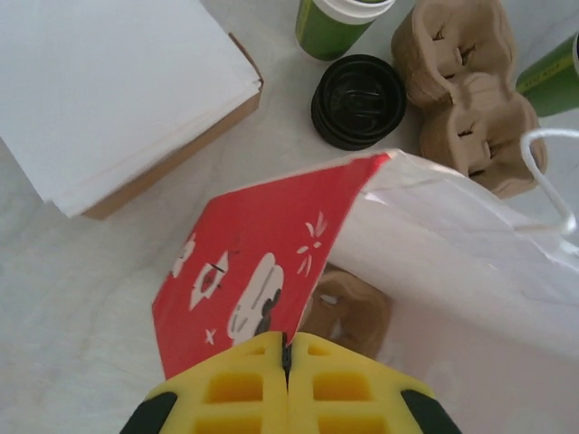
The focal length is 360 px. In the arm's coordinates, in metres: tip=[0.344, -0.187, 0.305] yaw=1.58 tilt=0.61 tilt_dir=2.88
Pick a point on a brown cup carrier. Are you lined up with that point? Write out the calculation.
Brown cup carrier: at (453, 45)
Where the gripper would land if lowered straight down: (235, 286)
Offset right in the image ≈ 0.232 m
Offset up in the image ≈ 0.261 m
Image right, in the arm's axes = (cos(yaw), sin(yaw)) = (cos(1.58), sin(1.58)) = (-0.009, 1.000)
Image up, in the arm's axes = (-sin(yaw), cos(yaw)) = (-1.000, -0.009)
Move = offset right × image right + offset up × image up = 0.232 × (-0.009, 1.000) + 0.261 × (-1.000, -0.009) = (-0.263, 0.230) m
New position = tip + move = (0.344, -0.187) + (-0.263, 0.230) = (0.081, 0.043) m
Distance to move = √((-0.263)² + 0.230²) = 0.349 m
Lined up (within 0.02 m)? 0.349 ≥ 0.02, so no
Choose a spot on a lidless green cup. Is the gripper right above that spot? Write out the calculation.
Lidless green cup: at (330, 24)
Where the gripper would land if lowered straight down: (235, 286)
Offset right in the image ≈ 0.080 m
Offset up in the image ≈ 0.242 m
Image right, in the arm's axes = (cos(yaw), sin(yaw)) = (cos(1.58), sin(1.58)) = (-0.009, 1.000)
Image up, in the arm's axes = (-sin(yaw), cos(yaw)) = (-1.000, -0.009)
Move = offset right × image right + offset up × image up = 0.080 × (-0.009, 1.000) + 0.242 × (-1.000, -0.009) = (-0.243, 0.078) m
New position = tip + move = (0.344, -0.187) + (-0.243, 0.078) = (0.101, -0.109) m
Distance to move = √((-0.243)² + 0.078²) = 0.255 m
Lined up (within 0.02 m)? 0.255 ≥ 0.02, so no
